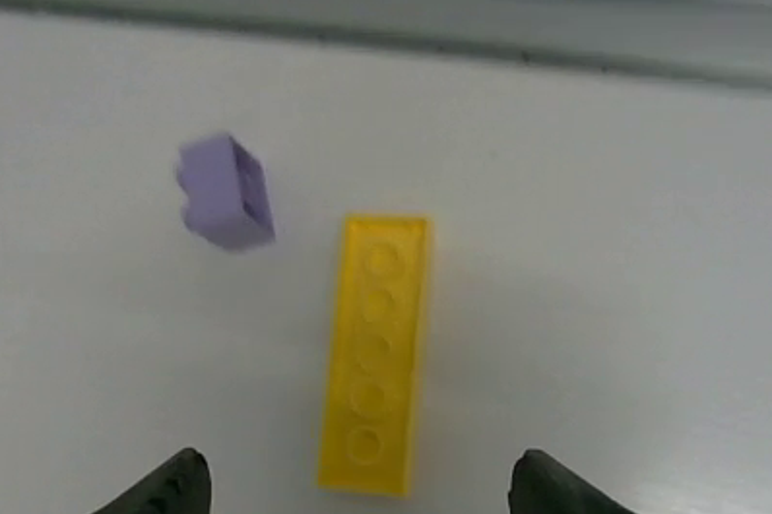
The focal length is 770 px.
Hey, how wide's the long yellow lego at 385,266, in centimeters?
Something like 3.1 centimeters.

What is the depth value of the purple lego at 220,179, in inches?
It's about 10.2 inches away.

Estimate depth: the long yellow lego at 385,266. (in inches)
It's 10.5 inches away.

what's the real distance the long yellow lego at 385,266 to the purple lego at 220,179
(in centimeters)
Roughly 6.4 centimeters in a straight line.

